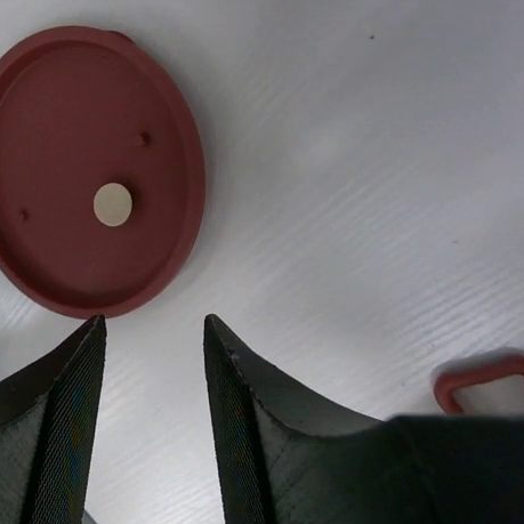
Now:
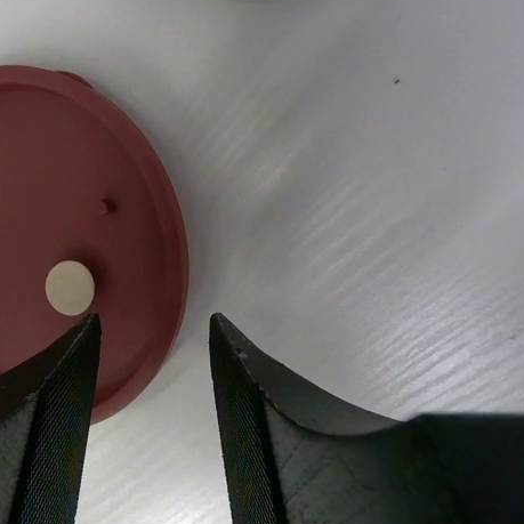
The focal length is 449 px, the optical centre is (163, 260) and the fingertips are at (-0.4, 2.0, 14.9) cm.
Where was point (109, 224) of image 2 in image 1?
[144, 153]
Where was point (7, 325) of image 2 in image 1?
[61, 238]
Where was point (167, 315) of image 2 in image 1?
[186, 230]
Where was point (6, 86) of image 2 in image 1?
[67, 42]
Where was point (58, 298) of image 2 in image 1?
[103, 213]
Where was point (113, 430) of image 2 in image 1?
[139, 322]
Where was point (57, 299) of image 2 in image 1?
[102, 214]
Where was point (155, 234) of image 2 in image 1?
[180, 161]
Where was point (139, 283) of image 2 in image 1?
[167, 200]
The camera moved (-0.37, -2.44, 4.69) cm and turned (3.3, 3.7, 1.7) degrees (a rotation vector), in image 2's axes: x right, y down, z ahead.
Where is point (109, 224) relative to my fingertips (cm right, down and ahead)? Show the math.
Same point in image 1: (144, 153)
Lens distortion: small
Without the rotation = (144, 153) rotated by (-3.3, -3.7, -1.7) degrees = (112, 181)
Shift in y = 181 − 224 = -43 px
Pixels from centre = 181 − 260 = -79 px
Depth = (focal length × move down − pixels from centre × move ahead) ÷ shift = (449 × (-2.44) − (-79) × 4.69) ÷ (-43) = (-1095.56 − (-370.51)) ÷ (-43) = -725.05 ÷ (-43) = 16.9 cm
Right of the camera = (x − centre x) × depth ÷ focal length = (109 − 163) × 16.9 ÷ 449 = -2.0 cm
Down from the camera = (y − centre y) × depth ÷ focal length = (224 − 260) × 16.9 ÷ 449 = -1.4 cm
Offset = (right, down, depth) − fingertips = (-2.0, -1.4, 16.9) − (-0.4, 2.0, 14.9) = (-1.6, -3.4, 2.0) cm
If I closed now, would that point be between the fingertips? no
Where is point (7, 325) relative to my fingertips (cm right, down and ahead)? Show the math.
Same point in image 1: (61, 238)
Lens distortion: small
Without the rotation = (61, 238) rotated by (-3.3, -3.7, -1.7) degrees = (30, 267)
Shift in y = 267 − 325 = -58 px
Pixels from centre = 267 − 260 = 7 px
Depth = (focal length × move down − pixels from centre × move ahead) ÷ shift = (449 × (-2.44) − 7 × 4.69) ÷ (-58) = (-1095.56 − 32.83) ÷ (-58) = -1128.39 ÷ (-58) = 19.5 cm
Right of the camera = (x − centre x) × depth ÷ focal length = (7 − 163) × 19.5 ÷ 449 = -6.8 cm
Down from the camera = (y − centre y) × depth ÷ focal length = (325 − 260) × 19.5 ÷ 449 = 2.8 cm
Offset = (right, down, depth) − fingertips = (-6.8, 2.8, 19.5) − (-0.4, 2.0, 14.9) = (-6.4, 0.8, 4.6) cm
If I closed now, would that point be between the fingertips? no
